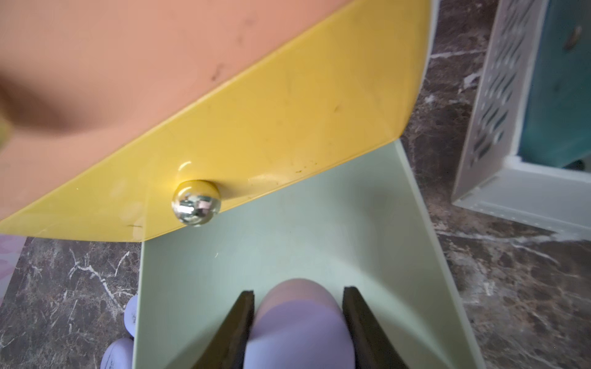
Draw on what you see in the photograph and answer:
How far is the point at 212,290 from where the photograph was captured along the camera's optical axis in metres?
0.196

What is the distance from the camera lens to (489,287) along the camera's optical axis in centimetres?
15.8

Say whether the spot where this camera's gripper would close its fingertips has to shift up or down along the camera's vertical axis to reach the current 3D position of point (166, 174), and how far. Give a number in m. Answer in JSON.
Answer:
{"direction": "up", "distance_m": 0.055}

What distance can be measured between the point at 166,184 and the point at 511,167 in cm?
16.7

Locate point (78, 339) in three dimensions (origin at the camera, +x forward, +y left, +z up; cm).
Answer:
(31.9, 33.1, -22.3)

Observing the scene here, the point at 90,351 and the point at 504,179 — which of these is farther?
the point at 90,351

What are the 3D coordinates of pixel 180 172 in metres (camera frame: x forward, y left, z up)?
(0.091, 0.049, 0.005)

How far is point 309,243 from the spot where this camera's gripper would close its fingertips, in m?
0.104

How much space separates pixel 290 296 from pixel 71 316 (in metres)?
0.476

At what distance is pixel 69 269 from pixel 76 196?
17.30 inches

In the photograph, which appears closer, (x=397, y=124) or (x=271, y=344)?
(x=271, y=344)

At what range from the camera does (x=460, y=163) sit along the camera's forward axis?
0.184 m

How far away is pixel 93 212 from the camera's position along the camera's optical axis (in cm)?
10.8

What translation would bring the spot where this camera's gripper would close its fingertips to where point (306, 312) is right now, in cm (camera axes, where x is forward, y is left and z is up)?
(-2.1, -0.4, 0.8)

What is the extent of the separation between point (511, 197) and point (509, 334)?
0.321 ft

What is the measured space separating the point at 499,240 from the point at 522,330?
0.058 m

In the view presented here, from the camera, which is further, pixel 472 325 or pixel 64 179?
pixel 472 325

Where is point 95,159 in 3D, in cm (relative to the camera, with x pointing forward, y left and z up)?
(7.1, 6.8, 0.8)

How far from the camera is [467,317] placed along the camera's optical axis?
15.9 cm

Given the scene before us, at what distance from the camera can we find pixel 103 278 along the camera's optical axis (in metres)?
0.331

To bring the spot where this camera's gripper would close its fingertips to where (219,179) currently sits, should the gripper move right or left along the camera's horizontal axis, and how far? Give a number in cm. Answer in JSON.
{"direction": "left", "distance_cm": 3.8}

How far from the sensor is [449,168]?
187 millimetres

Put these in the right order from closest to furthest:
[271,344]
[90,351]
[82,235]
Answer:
[271,344] < [82,235] < [90,351]

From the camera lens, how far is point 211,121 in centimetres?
6.5

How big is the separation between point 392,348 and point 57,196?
0.457ft

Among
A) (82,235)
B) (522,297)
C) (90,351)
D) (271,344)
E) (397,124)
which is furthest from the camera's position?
(90,351)

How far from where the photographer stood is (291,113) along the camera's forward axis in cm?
6.9
